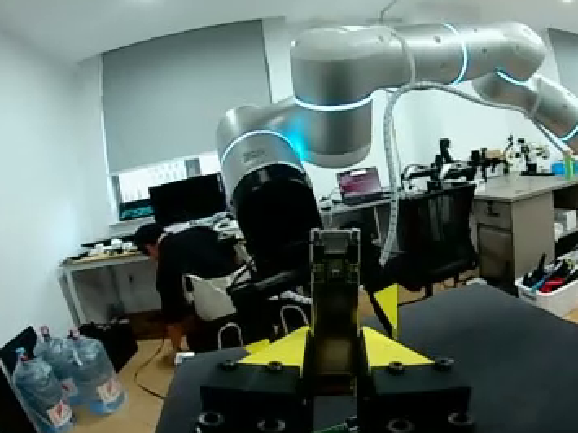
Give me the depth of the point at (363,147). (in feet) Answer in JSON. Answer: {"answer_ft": 1.4}
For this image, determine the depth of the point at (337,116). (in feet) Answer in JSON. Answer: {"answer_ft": 1.3}
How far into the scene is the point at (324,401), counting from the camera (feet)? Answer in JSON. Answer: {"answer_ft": 1.5}
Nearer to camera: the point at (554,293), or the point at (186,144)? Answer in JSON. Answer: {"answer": "point at (554,293)"}
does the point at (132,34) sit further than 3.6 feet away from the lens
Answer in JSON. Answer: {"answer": true}
